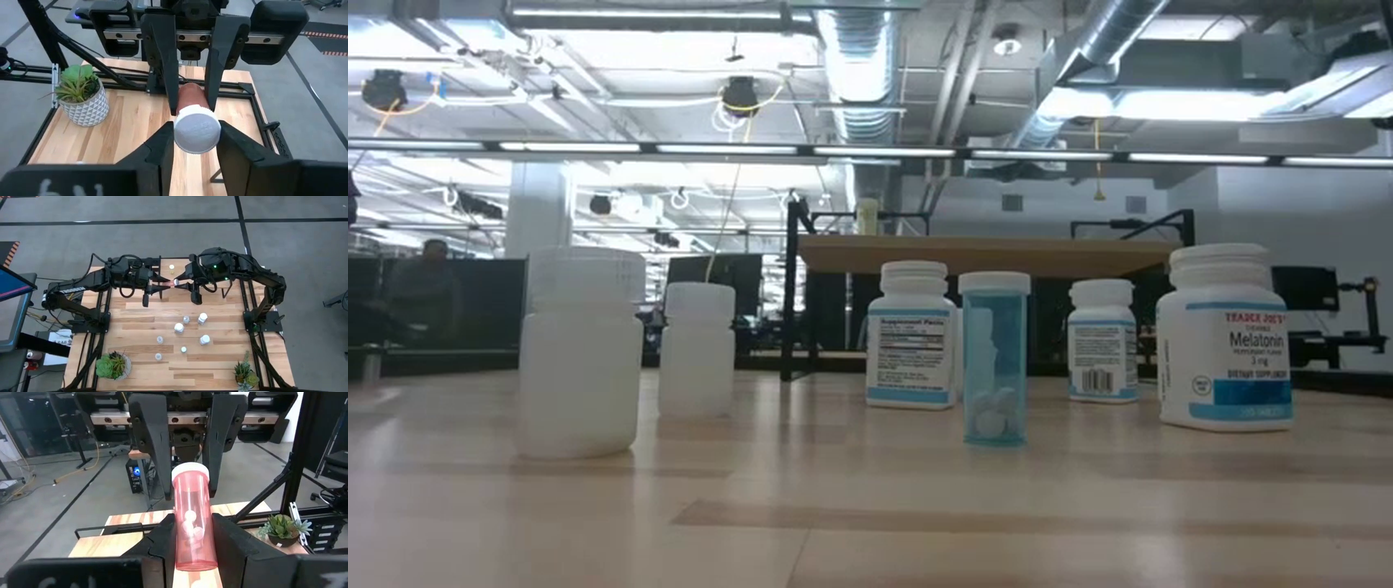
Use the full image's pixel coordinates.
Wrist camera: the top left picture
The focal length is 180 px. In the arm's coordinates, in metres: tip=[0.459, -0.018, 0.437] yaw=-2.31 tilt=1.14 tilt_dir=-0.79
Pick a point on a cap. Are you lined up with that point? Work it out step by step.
Cap: at (197, 129)
Going straight down, the gripper lands at: (193, 129)
Offset right in the image ≈ 0.000 m
Offset up in the image ≈ -0.010 m
Image right, in the arm's axes = (cos(yaw), sin(yaw)) = (cos(-2.31), sin(-2.31)) = (-0.674, -0.739)
Image up, in the arm's axes = (-sin(yaw), cos(yaw)) = (0.739, -0.674)
Move = offset right · image right + offset up · image up = 0.000 · (-0.674, -0.739) + (-0.010) · (0.739, -0.674) = (-0.007, 0.007) m
Goal = tip + move = (0.459, -0.018) + (-0.007, 0.007) = (0.452, -0.011) m
Length of the move = √((-0.007)² + 0.007²) = 0.010 m
Lined up (within 0.02 m)? 0.010 < 0.02, so yes
